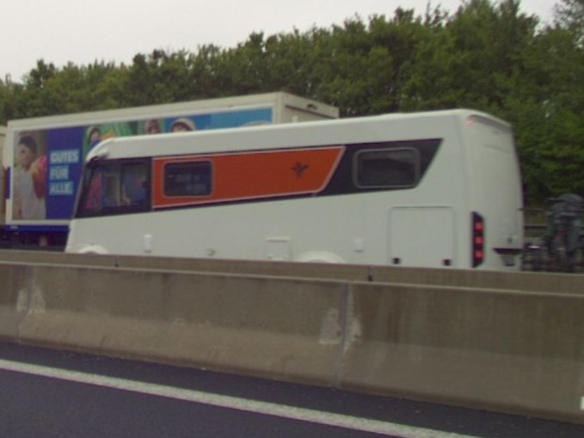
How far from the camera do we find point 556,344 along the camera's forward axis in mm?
6464

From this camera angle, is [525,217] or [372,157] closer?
[525,217]

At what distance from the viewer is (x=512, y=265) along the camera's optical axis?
11.2 metres

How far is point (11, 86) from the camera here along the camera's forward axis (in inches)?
2687

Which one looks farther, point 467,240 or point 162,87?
point 162,87

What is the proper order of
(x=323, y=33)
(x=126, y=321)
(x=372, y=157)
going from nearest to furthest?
1. (x=126, y=321)
2. (x=372, y=157)
3. (x=323, y=33)

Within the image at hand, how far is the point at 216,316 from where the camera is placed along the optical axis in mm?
7727

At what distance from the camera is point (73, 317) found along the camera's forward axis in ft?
27.4

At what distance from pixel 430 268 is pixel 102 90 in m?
51.6

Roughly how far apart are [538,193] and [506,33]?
40091 millimetres

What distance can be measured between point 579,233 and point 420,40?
45.4 m

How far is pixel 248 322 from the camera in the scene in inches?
296

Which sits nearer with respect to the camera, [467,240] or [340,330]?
[340,330]

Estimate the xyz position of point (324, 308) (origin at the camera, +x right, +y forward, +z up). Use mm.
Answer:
(228, 7260, -700)

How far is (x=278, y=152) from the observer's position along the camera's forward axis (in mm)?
12692

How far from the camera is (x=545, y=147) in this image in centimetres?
1115

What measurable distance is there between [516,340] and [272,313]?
1.86 metres

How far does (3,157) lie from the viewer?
67.5 ft

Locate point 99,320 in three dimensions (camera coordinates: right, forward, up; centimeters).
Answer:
(-186, 822, -97)

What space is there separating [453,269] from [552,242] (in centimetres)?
210

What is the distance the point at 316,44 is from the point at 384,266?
47694 mm

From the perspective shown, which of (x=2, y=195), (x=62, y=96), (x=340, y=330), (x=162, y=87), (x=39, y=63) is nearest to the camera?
(x=340, y=330)

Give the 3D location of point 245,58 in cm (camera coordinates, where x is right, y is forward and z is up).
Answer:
(-326, 6040, 1082)
